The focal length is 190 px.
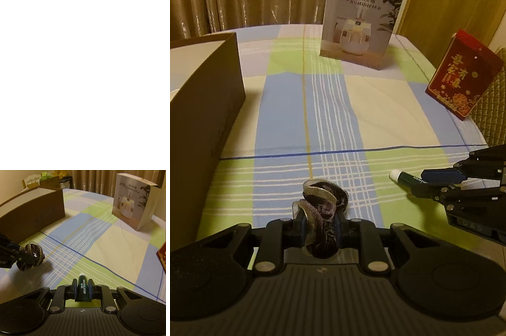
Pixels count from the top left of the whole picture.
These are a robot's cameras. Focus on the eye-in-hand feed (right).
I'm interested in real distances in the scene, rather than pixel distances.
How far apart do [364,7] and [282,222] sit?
36.3cm

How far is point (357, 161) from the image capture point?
0.818 ft

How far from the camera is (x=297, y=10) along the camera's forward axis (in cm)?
100.7

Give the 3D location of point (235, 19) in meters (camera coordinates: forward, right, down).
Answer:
(0.903, -0.697, -1.064)

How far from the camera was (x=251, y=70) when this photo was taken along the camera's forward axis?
30.6 cm

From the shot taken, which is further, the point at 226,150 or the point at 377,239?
the point at 226,150

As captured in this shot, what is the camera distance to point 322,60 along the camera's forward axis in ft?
1.160

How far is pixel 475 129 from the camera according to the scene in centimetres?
35.0

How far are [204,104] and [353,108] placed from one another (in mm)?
217

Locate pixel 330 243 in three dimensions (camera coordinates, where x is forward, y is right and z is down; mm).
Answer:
(132, -5, 55)

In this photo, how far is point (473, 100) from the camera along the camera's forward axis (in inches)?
11.77

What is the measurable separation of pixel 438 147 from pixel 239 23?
1.472 metres

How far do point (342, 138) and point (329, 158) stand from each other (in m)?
0.040

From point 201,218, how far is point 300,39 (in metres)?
0.445

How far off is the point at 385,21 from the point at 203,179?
0.385 m

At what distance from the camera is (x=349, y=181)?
0.766ft

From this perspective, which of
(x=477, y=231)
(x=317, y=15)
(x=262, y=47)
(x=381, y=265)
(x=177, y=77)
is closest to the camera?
(x=381, y=265)

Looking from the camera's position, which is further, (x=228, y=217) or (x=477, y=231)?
(x=228, y=217)

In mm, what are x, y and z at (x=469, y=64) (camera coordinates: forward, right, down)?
(258, 252, -190)

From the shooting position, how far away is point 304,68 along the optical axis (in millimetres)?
330

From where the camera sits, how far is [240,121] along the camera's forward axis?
0.246 metres

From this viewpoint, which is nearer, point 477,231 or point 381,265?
point 381,265

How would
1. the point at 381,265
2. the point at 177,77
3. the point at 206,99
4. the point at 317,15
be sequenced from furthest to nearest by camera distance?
the point at 317,15 > the point at 177,77 > the point at 206,99 > the point at 381,265
